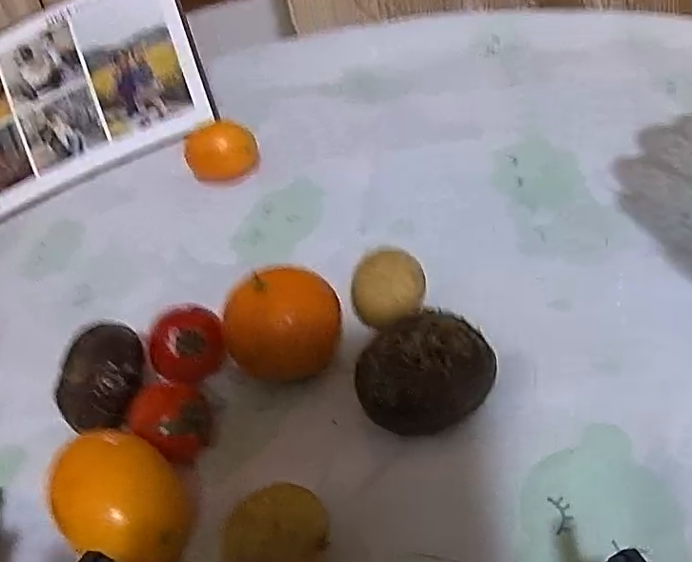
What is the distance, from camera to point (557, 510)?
0.431 feet

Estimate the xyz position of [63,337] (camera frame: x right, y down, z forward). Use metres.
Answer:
(-0.130, 0.022, 0.247)

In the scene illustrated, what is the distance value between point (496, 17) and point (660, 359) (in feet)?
1.220

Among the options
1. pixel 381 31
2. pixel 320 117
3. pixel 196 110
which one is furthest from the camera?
pixel 381 31

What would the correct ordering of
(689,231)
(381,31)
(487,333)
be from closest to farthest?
(487,333) → (689,231) → (381,31)

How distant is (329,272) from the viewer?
234 millimetres

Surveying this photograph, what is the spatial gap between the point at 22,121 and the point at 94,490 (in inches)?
14.59

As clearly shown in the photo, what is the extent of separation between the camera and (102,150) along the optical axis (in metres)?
0.413

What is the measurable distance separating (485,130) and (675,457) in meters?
0.221

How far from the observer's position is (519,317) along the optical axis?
18.9cm

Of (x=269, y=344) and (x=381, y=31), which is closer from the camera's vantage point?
(x=269, y=344)

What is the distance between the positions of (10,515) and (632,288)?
0.233 m

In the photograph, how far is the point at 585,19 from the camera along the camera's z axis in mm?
425

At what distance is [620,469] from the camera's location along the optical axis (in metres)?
0.135

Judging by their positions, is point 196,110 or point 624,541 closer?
point 624,541

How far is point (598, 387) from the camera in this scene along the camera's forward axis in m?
0.158

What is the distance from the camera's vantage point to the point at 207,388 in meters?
0.197

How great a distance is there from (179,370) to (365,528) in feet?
0.280

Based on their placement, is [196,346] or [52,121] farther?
[52,121]

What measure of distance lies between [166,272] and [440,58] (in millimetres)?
280

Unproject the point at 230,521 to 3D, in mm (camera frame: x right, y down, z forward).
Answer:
(-28, 56, 128)

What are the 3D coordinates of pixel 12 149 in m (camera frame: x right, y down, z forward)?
(-0.257, -0.114, 0.399)

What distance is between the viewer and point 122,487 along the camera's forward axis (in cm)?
13.2
